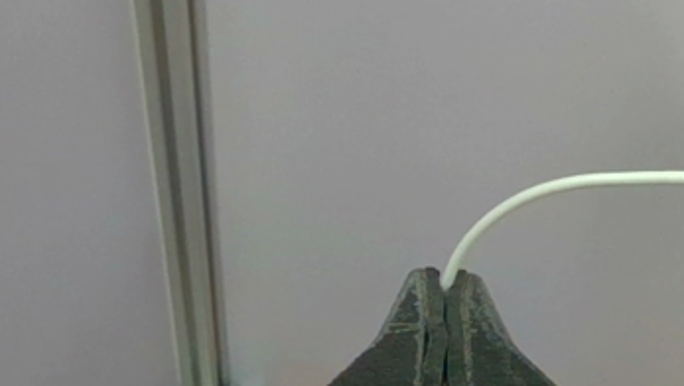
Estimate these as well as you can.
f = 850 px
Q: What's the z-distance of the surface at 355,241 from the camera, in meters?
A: 0.620
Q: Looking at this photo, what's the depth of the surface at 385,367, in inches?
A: 3.9
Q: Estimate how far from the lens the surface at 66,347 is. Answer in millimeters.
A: 568
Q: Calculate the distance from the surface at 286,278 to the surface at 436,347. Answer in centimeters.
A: 57.5
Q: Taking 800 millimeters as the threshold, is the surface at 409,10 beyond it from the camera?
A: No.
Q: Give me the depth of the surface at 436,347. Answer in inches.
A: 4.2
